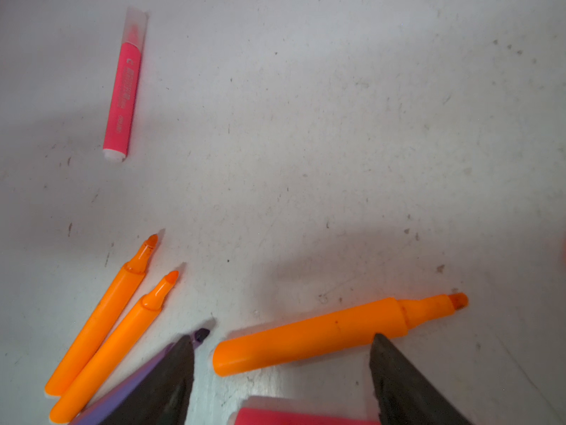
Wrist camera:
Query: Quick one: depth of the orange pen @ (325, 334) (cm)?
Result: 10.9
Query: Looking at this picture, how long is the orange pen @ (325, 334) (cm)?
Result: 12.2
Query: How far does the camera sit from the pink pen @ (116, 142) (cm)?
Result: 19.2
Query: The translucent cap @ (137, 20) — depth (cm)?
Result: 22.3
